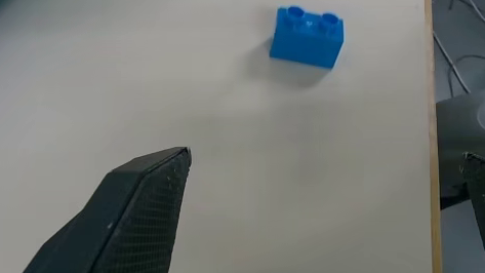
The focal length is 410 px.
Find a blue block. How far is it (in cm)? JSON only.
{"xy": [309, 38], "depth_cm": 18.4}
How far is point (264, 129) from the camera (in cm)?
17.0
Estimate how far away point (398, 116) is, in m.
0.19
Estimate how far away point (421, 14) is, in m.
0.24
